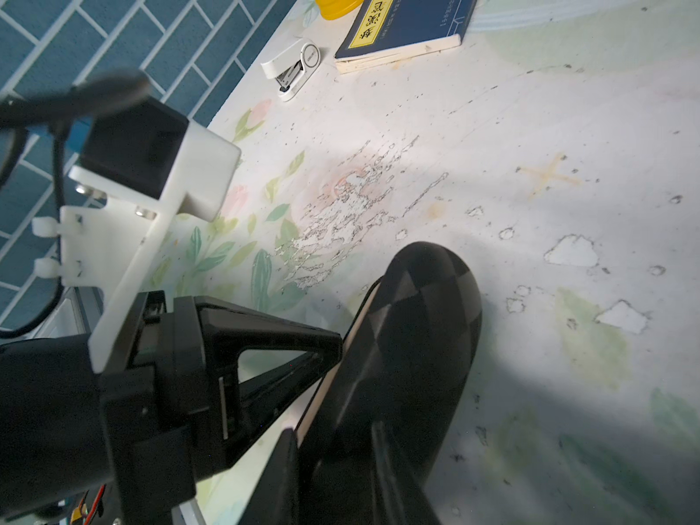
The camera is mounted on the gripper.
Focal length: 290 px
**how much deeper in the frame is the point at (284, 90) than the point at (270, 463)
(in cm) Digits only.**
28.8

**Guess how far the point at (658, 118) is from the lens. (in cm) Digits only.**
17.0

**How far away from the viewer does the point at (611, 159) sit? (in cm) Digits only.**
17.1

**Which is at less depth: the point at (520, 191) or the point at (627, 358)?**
point at (627, 358)

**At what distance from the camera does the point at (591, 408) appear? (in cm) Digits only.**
13.0

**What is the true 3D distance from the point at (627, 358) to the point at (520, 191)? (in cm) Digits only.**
9.6

